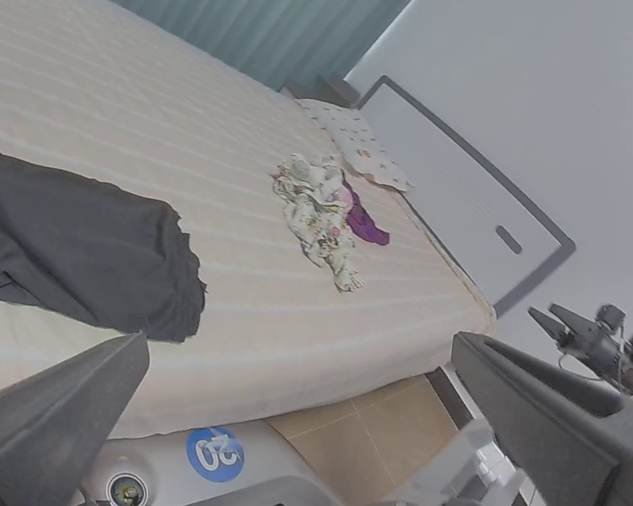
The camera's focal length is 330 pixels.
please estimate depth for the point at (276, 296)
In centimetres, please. The point at (276, 296) has a depth from the camera of 56.9 cm.
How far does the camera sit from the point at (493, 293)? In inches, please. The point at (493, 293) lies at roughly 54.1 in from the camera.
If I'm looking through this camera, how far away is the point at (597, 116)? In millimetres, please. In this image, the depth of the point at (597, 116) is roughly 1108 mm.
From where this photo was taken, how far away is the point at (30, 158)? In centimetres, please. Along the camera's viewing axis, the point at (30, 158) is 35.8 cm out.
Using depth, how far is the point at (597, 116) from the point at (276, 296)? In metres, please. Measured point to point, the point at (597, 116) and the point at (276, 296) are 1.528 m apart.
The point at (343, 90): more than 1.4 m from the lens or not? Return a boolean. true
